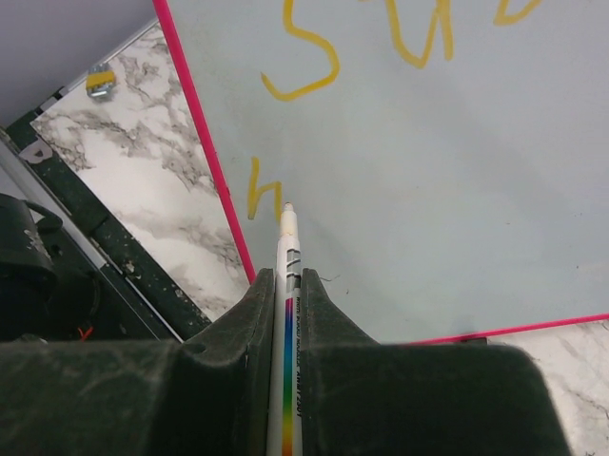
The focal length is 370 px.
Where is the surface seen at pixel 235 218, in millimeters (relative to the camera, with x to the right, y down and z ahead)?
(-41, -7, 213)

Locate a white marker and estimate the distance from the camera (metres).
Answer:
[288,242], 0.159 metres

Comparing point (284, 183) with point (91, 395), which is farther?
point (284, 183)

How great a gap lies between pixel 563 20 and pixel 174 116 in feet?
1.204

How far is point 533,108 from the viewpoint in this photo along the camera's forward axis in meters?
0.185

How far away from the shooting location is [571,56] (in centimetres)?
17.1

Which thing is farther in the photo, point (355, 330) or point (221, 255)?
point (221, 255)

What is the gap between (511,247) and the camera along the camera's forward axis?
0.772 feet

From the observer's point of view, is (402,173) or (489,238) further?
(489,238)

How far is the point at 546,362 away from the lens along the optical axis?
287 mm

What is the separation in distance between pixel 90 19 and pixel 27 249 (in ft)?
1.197

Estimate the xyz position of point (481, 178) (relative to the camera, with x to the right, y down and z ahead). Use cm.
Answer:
(9.6, -2.9, 20.6)

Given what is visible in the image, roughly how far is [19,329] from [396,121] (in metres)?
0.283

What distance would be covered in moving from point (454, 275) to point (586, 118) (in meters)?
0.114

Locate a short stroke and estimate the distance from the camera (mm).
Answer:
[255,190], 204 mm

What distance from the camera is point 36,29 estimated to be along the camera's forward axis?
0.430 m

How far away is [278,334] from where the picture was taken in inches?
4.59

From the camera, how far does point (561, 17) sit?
0.162 meters

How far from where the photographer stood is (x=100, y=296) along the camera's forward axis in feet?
1.129
